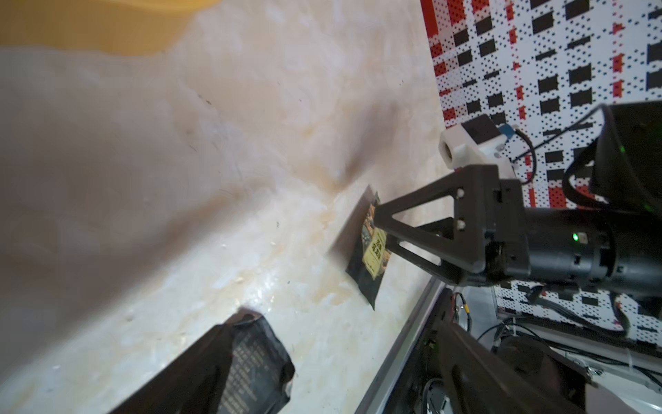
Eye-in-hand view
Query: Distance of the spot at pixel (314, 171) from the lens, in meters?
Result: It's roughly 0.204 m from the lens.
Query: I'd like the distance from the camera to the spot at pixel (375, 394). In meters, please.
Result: Around 0.254 m.
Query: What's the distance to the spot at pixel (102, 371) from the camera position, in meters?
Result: Close to 0.113 m.
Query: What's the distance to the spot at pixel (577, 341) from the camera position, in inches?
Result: It's 18.1 in away.
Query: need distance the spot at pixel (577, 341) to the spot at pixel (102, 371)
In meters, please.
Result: I'd say 0.713 m.
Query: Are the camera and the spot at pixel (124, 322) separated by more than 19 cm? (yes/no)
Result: No
